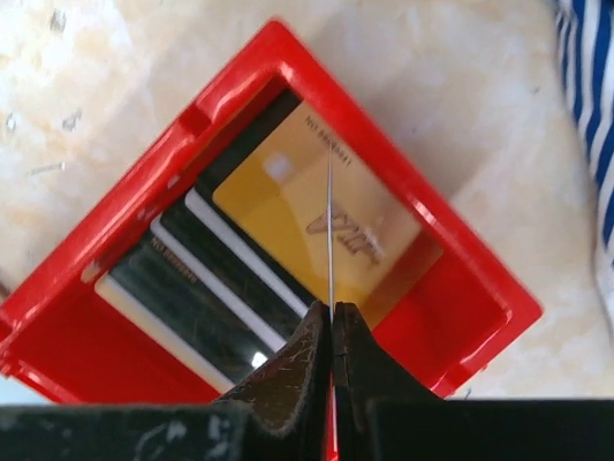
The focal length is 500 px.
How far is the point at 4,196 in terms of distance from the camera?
227 mm

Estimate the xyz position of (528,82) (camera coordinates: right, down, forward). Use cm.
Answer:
(9.4, -6.3, 20.4)

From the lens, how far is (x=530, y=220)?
221mm

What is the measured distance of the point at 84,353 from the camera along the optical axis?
21.3 centimetres

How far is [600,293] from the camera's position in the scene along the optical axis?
222mm

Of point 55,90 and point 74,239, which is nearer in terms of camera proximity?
point 74,239

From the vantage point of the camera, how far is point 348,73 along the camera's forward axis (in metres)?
0.206

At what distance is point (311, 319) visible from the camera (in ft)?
0.413

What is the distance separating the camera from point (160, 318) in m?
0.225

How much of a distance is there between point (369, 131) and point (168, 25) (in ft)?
0.368

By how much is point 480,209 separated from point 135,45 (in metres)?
0.161

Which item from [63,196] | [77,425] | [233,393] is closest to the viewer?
[77,425]

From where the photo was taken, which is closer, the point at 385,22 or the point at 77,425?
the point at 77,425

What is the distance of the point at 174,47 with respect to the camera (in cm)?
20.6

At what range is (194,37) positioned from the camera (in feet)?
0.672

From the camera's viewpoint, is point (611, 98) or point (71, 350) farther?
point (71, 350)

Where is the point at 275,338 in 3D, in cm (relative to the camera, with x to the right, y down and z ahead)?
(-1.3, 4.8, 22.2)

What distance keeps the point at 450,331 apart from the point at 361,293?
1.92 inches

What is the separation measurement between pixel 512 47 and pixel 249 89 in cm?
12.7

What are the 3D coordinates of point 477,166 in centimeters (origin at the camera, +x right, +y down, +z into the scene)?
(7.5, -2.8, 21.5)

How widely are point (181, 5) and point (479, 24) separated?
0.120 metres

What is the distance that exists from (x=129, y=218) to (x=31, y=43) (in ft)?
0.364

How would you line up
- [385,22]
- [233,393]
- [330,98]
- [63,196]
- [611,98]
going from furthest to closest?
[63,196] → [385,22] → [611,98] → [330,98] → [233,393]
